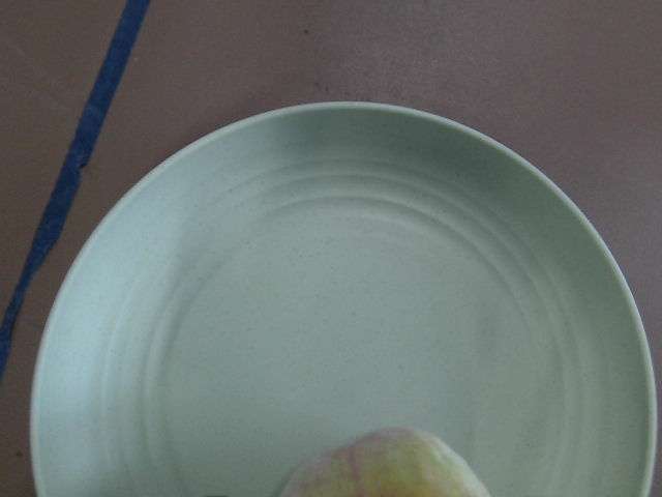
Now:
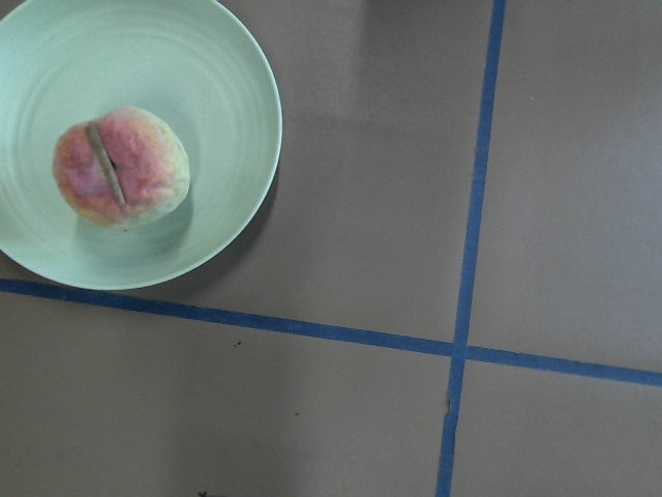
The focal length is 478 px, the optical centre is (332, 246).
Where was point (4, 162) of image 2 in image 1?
[120, 422]
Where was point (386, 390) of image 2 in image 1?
out of view
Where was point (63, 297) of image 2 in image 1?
out of view
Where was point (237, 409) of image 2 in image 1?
out of view
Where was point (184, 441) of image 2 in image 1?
out of view
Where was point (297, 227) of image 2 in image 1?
out of view
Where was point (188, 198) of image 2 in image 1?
out of view
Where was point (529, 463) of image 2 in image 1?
out of view
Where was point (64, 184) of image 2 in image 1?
out of view
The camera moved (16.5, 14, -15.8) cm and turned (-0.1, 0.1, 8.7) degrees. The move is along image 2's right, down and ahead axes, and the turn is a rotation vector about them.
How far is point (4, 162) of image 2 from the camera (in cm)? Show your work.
Match in image 1: (120, 422)
Lens distortion: small
With the camera's turn undone = (120, 422) rotated by (0.1, -0.1, -8.7) degrees = (148, 451)
Parallax in y = 451 - 162 = 289 px
Pixels from centre = 451 - 246 = 205 px
Depth = (focal length * move down - pixels from centre * move ahead) / parallax = (478 * 14 - 205 * (-15.8)) / 289 = (6692 - (-3239)) / 289 = 9931 / 289 = 34.4 cm
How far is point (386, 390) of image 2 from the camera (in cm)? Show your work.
Match in image 1: out of view, so can't triangulate
Depth ≈ 34.5 cm
